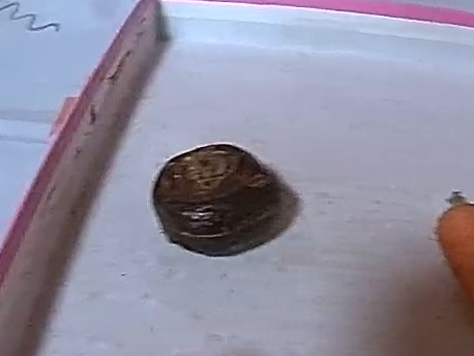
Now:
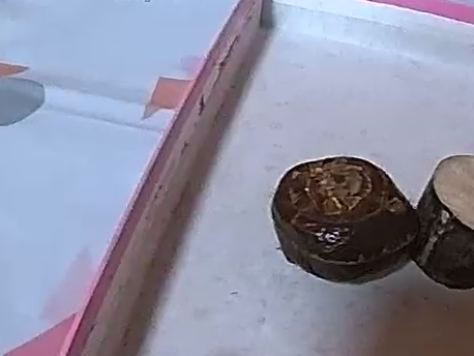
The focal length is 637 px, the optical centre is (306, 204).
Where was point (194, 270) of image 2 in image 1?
[89, 259]
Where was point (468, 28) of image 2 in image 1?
[347, 16]
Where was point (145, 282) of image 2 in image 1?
[48, 272]
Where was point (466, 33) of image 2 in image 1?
[345, 22]
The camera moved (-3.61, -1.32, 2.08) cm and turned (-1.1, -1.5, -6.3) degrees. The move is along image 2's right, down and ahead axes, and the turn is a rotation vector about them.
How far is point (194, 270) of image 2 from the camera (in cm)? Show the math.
Same point in image 1: (89, 259)
Lens distortion: too large to triangulate
Estimated depth: about 19.0 cm
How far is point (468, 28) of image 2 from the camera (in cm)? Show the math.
Same point in image 1: (347, 16)
Lens distortion: too large to triangulate
Estimated depth: about 27.6 cm
